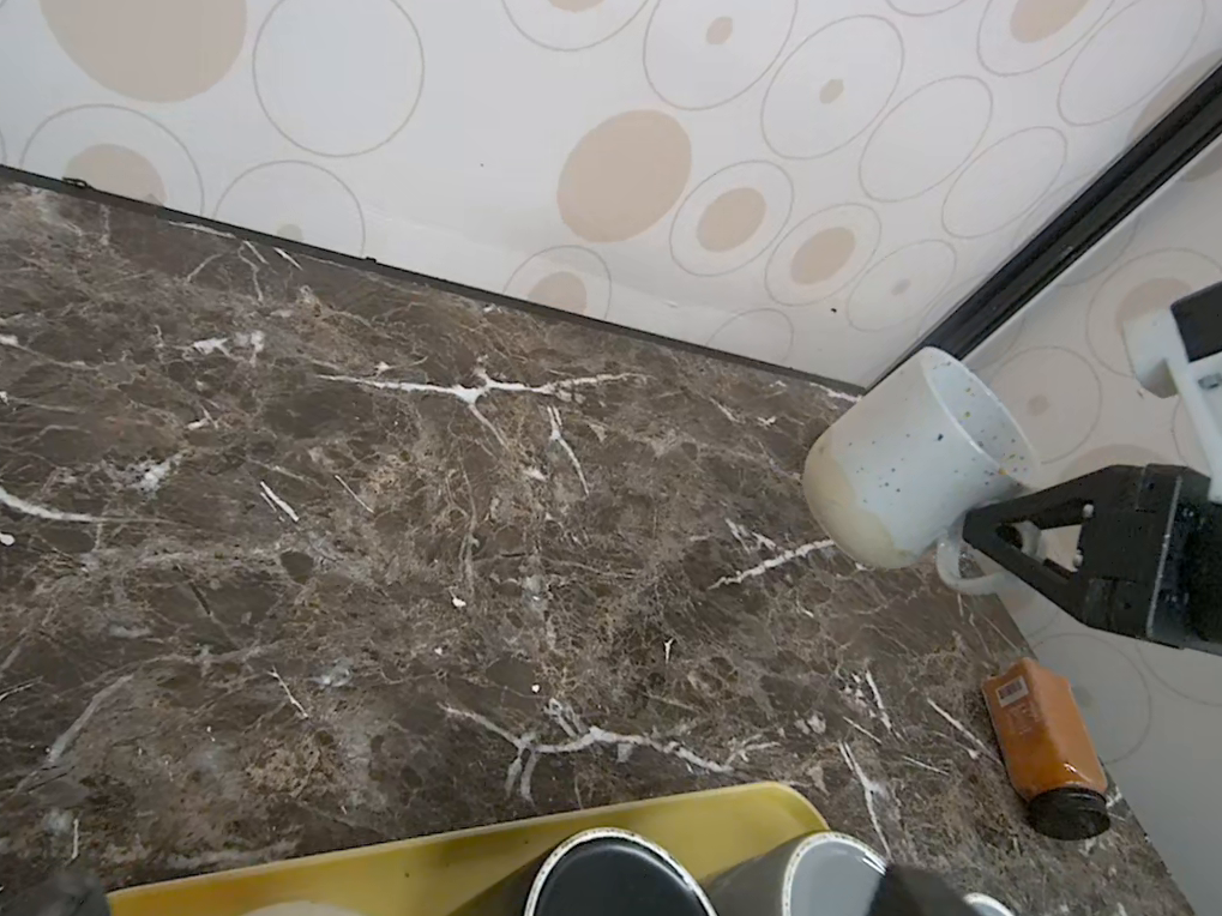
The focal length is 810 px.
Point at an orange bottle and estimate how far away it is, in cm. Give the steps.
Location: (1049, 742)
Opposite edges: (1006, 769), (1089, 736)
Size in pixels = √((1089 - 1006)² + (769 - 736)²) = 89 px
True size ≈ 5.8 cm
Distance from the camera = focal length × true size / size in pixels = 810 × 5.8 / 89 = 52.8 cm
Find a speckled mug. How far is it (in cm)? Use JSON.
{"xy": [908, 457], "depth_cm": 42.3}
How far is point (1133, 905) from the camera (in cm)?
53.5
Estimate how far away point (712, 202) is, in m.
0.64
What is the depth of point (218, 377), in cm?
43.5
